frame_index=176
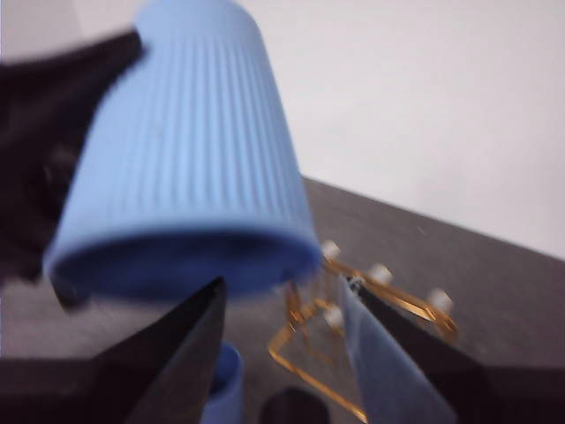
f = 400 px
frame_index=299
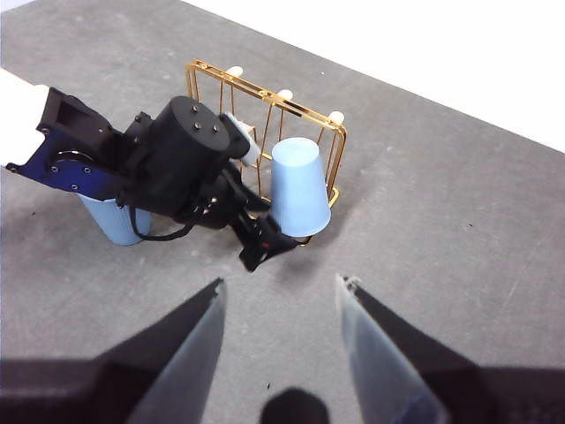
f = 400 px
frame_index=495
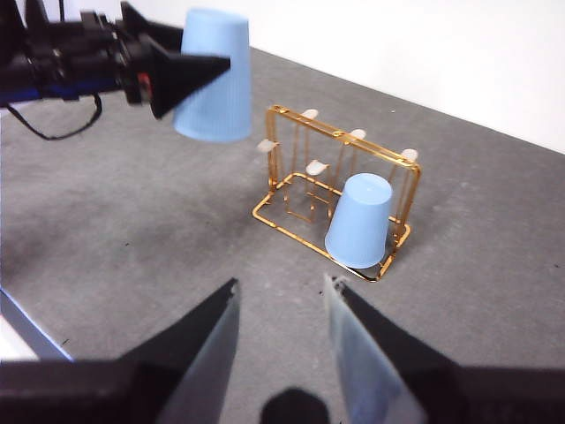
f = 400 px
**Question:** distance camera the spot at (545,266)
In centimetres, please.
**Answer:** Roughly 57.3 cm.

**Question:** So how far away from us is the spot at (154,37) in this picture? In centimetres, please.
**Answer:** Roughly 37.5 cm.

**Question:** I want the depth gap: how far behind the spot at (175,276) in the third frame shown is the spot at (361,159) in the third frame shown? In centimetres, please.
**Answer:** Roughly 17.6 cm.

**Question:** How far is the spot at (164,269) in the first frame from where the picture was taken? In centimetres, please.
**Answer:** Roughly 14.7 cm.

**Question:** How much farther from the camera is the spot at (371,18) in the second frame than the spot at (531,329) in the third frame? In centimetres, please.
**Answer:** 25.7 cm.

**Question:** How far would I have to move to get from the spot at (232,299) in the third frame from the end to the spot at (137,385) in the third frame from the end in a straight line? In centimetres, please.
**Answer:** Roughly 8.6 cm.

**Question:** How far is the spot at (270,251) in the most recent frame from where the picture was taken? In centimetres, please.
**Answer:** Roughly 58.9 cm.

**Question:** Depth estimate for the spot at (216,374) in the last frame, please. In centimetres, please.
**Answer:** Roughly 10.0 cm.

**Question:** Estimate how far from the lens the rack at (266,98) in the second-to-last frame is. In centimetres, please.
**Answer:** Roughly 46.1 cm.

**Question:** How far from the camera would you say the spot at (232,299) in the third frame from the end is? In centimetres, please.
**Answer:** Roughly 15.3 cm.

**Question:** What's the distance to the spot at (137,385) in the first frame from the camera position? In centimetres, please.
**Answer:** Roughly 6.8 cm.

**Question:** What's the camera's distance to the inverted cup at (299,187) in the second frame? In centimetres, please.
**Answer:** Roughly 44.6 cm.

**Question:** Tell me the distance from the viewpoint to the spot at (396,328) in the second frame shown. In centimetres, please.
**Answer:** Roughly 9.6 cm.

